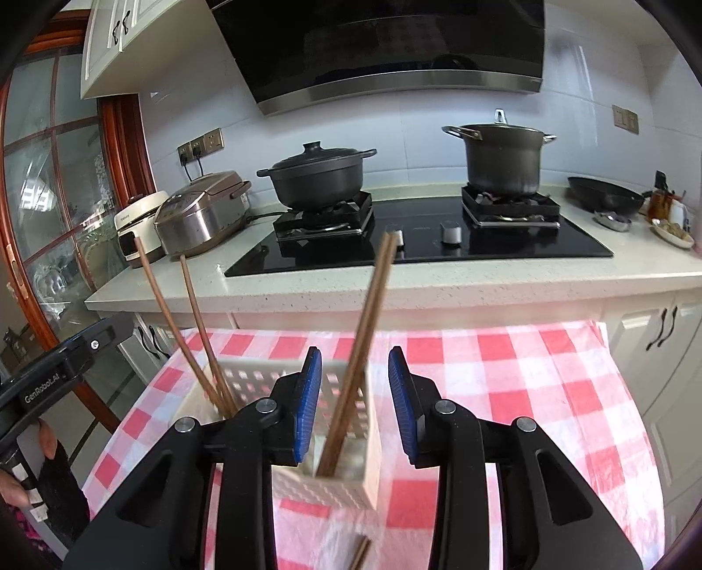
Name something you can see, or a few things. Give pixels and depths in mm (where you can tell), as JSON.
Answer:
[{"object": "chopstick", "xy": [361, 555]}, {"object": "white perforated basket", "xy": [347, 482], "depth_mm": 147}, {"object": "red-checked tablecloth", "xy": [504, 364], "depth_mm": 330}, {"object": "stove counter", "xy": [438, 281], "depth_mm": 374}]

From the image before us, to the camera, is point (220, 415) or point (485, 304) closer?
point (220, 415)

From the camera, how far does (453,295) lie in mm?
367

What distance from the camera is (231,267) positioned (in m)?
0.54

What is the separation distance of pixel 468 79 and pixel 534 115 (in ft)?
0.95

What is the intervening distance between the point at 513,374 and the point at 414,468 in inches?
7.39

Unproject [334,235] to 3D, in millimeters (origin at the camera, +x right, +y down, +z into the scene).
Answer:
(-40, -121, 591)

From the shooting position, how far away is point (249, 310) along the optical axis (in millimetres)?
454

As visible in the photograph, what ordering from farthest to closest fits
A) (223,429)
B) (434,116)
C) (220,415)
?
1. (434,116)
2. (220,415)
3. (223,429)

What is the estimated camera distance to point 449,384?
327 mm

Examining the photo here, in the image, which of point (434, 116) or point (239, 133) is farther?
point (239, 133)

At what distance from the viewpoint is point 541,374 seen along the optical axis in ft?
0.97

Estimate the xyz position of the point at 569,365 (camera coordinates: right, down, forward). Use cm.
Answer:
(31.6, 11.1, 29.0)

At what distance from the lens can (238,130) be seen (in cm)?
83.8

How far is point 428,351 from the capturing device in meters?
0.39

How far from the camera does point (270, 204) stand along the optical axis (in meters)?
0.98

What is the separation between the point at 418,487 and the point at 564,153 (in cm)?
107.5

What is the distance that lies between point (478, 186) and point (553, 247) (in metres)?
0.23
